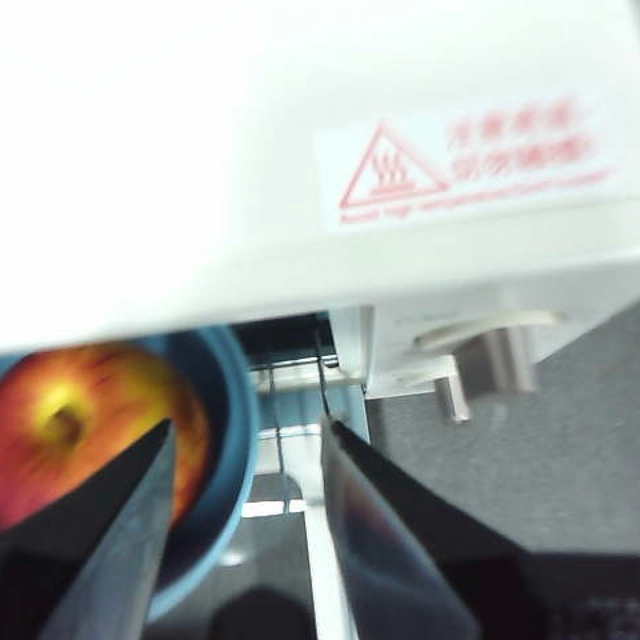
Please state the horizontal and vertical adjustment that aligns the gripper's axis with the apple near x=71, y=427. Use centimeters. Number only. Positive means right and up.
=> (-5.5, -2.5)
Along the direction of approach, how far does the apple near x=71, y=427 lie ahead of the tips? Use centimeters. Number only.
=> 4.4
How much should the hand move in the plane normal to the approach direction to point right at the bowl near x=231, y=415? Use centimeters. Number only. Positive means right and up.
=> (-0.7, -3.3)
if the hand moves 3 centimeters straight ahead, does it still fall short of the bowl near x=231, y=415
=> Yes
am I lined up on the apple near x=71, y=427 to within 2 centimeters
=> No
